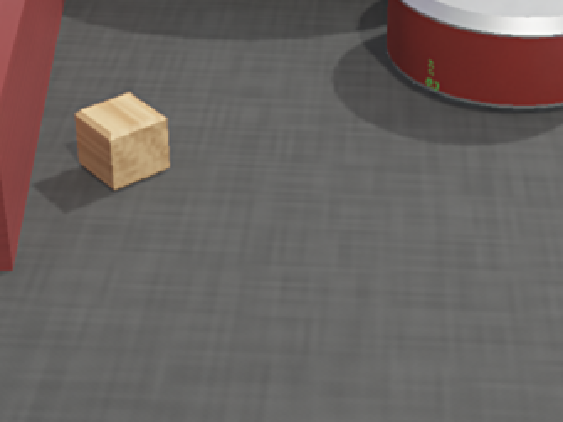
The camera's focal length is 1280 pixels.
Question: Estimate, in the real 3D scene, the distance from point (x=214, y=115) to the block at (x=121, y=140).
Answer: 0.054 m

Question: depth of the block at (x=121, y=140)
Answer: 0.377 m

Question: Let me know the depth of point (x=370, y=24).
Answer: 0.480 m

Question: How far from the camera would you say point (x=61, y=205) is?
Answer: 0.379 m

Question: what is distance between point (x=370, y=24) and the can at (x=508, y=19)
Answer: 0.085 m

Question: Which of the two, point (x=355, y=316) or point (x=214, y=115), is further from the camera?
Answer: point (x=214, y=115)

